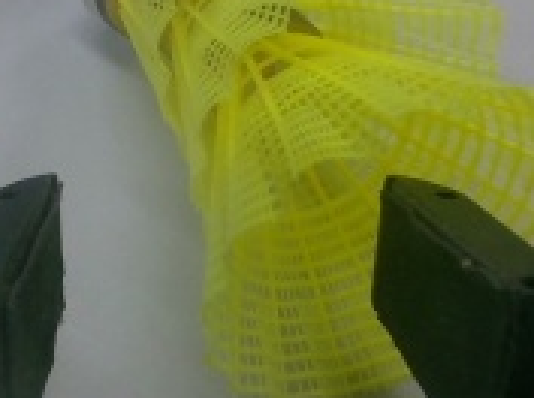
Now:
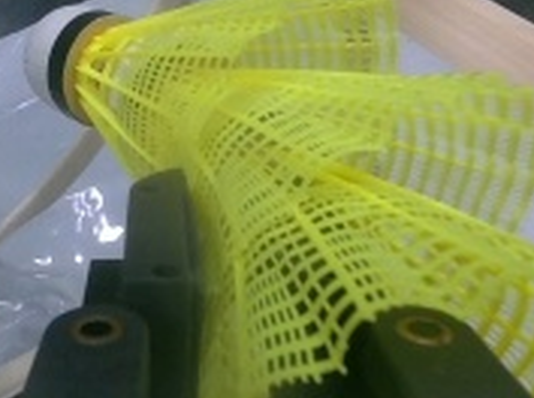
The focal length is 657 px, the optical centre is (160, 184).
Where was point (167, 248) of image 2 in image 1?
on the gripper
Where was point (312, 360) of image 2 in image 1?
moved
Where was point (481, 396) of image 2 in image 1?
on the gripper
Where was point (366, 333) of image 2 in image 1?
on the gripper
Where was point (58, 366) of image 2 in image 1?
on the gripper
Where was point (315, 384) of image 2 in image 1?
moved
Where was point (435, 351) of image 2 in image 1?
on the gripper
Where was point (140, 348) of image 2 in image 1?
on the gripper
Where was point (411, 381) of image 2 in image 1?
on the gripper
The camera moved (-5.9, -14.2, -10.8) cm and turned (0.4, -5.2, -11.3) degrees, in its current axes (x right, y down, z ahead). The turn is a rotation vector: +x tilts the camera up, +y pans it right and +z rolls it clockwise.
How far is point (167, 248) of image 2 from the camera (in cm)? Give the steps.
Same point in image 1: it moves with the camera, so can't triangulate
Depth by eye ≈ 8.3 cm
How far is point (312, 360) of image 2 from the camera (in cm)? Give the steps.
Same point in image 1: it moved, so can't triangulate
Depth by eye ≈ 7.3 cm
